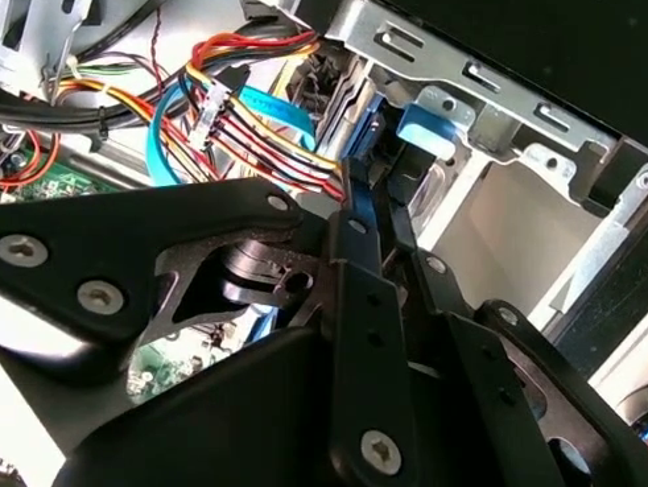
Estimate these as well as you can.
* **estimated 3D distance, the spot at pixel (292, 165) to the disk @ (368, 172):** 2.4 cm
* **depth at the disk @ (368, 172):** 16.3 cm
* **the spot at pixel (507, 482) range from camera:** 6.8 cm
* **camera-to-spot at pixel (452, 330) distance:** 9.6 cm
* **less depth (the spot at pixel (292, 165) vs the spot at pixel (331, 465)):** The spot at pixel (331, 465)
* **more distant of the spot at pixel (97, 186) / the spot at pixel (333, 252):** The spot at pixel (97, 186)
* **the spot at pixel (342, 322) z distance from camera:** 8.3 cm
